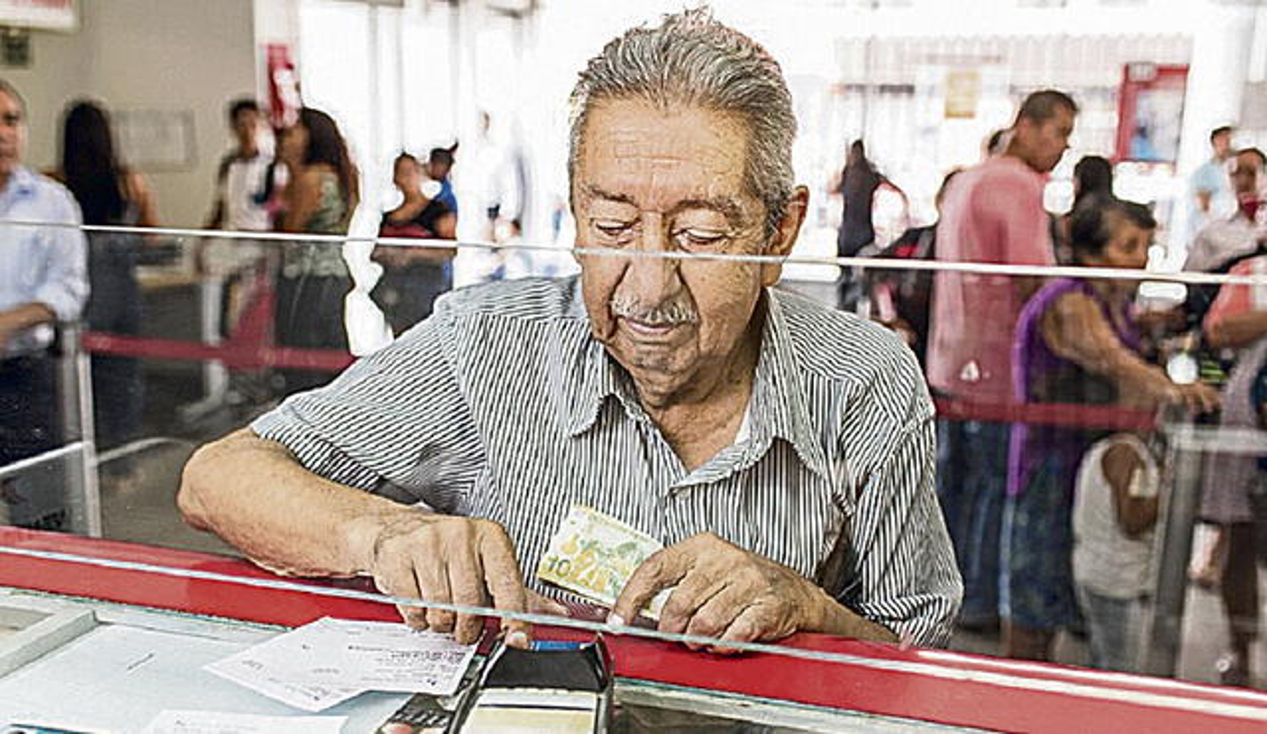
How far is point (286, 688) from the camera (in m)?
0.951
